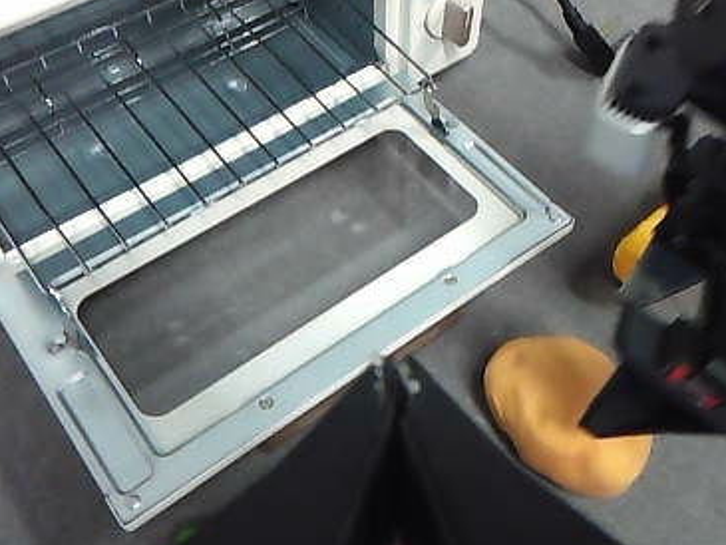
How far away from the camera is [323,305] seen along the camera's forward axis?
21.20 inches

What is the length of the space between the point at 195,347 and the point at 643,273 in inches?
10.17

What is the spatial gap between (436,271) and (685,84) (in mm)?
214

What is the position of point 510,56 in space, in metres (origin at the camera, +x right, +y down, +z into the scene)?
(0.108, -0.158, 0.649)

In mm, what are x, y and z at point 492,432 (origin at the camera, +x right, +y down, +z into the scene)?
(70, 86, 493)

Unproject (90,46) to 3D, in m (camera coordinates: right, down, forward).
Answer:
(-0.180, -0.149, 0.595)

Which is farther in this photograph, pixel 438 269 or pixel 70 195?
pixel 70 195

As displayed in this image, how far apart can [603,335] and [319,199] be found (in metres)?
0.20

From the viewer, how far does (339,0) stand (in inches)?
23.35

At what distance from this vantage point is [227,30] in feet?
2.02

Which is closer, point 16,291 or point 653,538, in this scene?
point 653,538

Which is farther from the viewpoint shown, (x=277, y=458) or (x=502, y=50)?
(x=502, y=50)

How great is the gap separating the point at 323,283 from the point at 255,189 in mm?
69

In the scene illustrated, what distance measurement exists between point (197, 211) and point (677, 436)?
292 millimetres

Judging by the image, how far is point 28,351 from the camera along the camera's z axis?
1.553 feet

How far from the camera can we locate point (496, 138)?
607 millimetres

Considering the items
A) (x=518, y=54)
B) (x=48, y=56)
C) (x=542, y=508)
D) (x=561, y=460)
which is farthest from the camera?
(x=518, y=54)

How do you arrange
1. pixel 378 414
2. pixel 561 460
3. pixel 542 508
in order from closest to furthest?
pixel 542 508 → pixel 378 414 → pixel 561 460

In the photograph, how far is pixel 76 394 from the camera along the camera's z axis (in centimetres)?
46.0

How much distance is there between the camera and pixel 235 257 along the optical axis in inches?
21.94

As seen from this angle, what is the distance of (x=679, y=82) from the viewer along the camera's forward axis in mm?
312

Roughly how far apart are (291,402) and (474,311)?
0.14 m

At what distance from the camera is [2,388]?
1.679 ft
